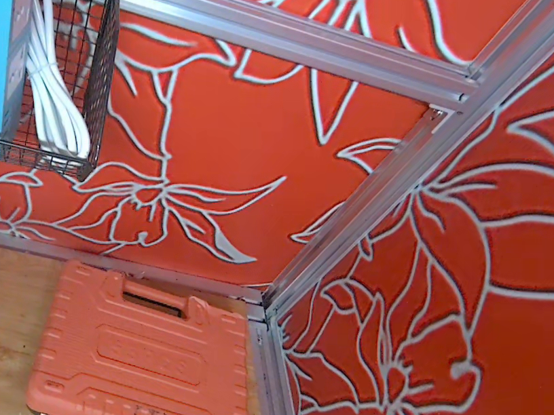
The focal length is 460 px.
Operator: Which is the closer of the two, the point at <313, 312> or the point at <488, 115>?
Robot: The point at <488, 115>.
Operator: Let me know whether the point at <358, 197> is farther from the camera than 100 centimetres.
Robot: No.
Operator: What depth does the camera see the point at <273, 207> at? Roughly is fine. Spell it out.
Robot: Seventy-one centimetres.
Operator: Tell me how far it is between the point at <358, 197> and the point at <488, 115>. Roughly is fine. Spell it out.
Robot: Eighteen centimetres.
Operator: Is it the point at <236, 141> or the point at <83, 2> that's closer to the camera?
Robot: The point at <83, 2>.
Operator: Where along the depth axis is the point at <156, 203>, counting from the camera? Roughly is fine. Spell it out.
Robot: Sixty-five centimetres.
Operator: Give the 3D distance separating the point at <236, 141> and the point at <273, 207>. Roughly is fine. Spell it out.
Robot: Thirteen centimetres.
